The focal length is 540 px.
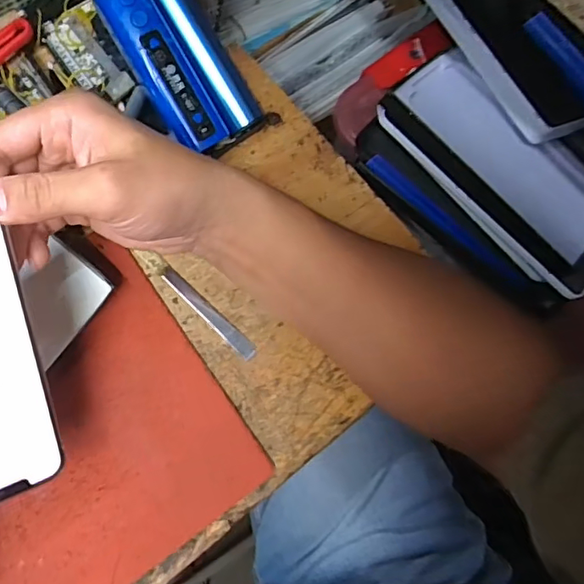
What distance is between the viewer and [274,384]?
372 millimetres

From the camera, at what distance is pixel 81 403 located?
33.1 cm

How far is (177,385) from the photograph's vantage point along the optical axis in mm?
351

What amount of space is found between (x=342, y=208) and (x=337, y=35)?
230 millimetres

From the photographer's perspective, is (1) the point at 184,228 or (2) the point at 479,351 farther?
(2) the point at 479,351

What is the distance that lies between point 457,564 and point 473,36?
398 mm

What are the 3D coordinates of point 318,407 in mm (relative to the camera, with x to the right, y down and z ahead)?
(13, 76, 375)

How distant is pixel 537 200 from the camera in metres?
0.424

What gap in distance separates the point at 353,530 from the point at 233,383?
0.175 metres

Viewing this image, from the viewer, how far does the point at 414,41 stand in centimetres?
47.8

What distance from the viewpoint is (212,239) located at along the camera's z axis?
29.0 cm

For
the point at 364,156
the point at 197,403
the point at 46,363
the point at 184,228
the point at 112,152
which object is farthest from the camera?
the point at 364,156

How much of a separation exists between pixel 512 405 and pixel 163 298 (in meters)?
0.215

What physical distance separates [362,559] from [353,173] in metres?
0.301

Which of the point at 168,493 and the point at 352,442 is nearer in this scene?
the point at 168,493

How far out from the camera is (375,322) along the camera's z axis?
1.043 feet

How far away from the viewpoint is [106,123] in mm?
238

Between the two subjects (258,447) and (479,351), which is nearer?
(479,351)

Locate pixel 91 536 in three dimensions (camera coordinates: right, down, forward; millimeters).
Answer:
(-124, 149, 319)

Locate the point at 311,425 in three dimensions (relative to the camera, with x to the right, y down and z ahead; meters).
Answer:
(0.008, 0.088, 0.372)

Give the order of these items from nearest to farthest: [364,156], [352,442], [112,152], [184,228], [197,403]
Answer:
[112,152] < [184,228] < [197,403] < [364,156] < [352,442]

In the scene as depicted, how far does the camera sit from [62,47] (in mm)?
385

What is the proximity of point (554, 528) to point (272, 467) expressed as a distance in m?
0.150
